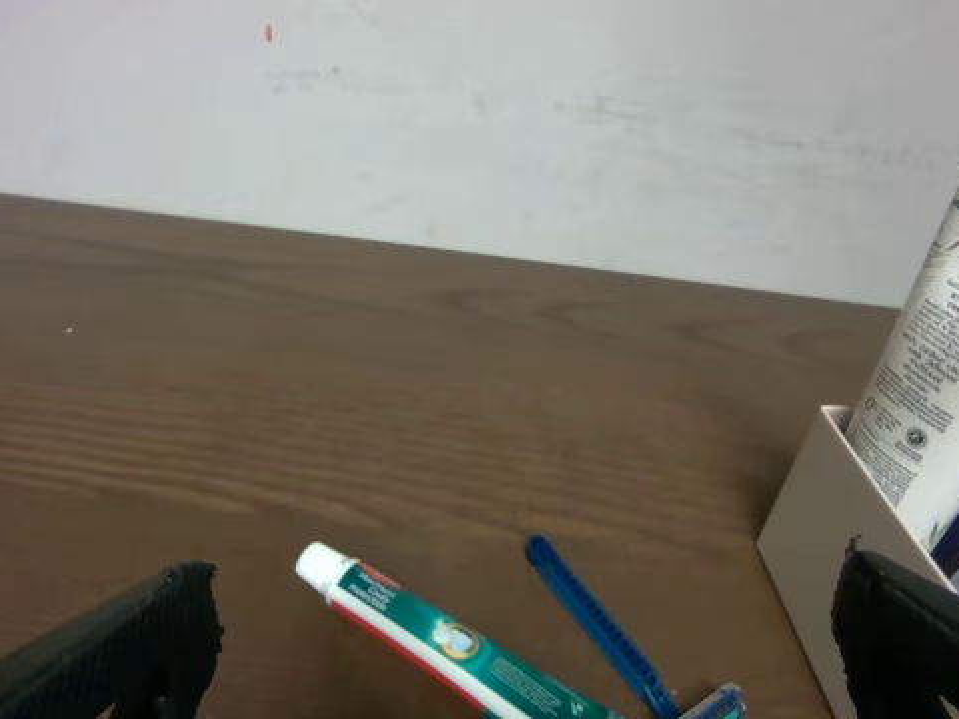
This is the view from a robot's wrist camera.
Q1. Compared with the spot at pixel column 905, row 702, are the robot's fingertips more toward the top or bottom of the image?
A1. top

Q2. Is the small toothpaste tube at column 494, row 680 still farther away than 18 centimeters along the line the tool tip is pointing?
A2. no

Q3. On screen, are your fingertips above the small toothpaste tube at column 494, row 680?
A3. yes

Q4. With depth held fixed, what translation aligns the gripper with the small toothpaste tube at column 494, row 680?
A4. 0.7 centimeters to the left; 14.6 centimeters down

